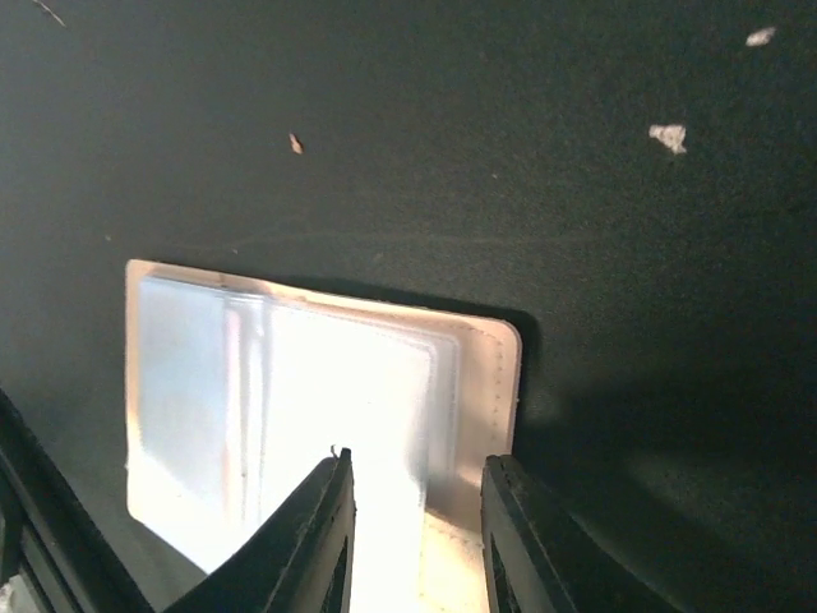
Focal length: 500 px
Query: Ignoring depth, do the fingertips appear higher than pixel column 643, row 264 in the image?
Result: no
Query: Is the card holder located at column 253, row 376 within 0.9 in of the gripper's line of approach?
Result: no
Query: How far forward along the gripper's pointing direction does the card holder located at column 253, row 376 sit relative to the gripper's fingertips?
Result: 2.1 in
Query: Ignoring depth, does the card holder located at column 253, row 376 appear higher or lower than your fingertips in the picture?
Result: higher
